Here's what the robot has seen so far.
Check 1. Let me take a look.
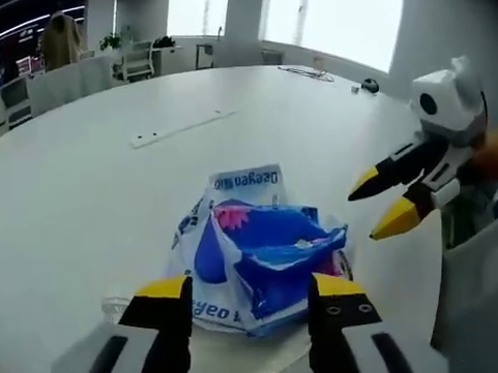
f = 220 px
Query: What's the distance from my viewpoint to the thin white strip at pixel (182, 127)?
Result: roughly 0.473 m
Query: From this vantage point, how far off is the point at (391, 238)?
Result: roughly 0.276 m
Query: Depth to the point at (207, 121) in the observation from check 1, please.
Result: roughly 0.512 m
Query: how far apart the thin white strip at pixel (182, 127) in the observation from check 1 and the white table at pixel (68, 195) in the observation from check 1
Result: roughly 0.293 m
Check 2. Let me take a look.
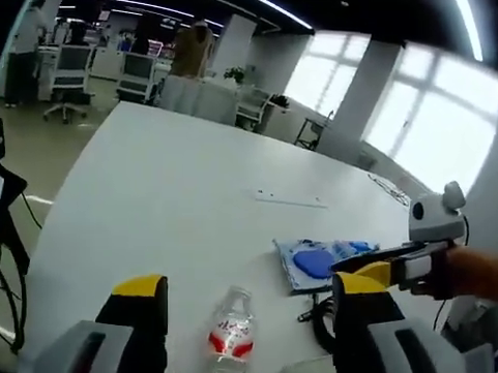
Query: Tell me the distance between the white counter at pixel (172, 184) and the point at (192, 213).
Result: roughly 0.097 m
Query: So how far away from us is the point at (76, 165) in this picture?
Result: roughly 0.359 m
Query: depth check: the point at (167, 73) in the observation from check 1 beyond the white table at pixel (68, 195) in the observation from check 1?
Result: yes
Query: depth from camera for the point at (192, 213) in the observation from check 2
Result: roughly 0.413 m
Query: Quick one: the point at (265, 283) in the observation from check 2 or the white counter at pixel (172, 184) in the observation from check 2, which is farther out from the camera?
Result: the white counter at pixel (172, 184) in the observation from check 2
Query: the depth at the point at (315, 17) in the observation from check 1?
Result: roughly 1.908 m
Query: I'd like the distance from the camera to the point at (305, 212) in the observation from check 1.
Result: roughly 0.229 m
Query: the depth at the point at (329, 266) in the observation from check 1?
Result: roughly 0.197 m
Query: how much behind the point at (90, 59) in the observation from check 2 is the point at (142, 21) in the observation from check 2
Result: roughly 0.481 m
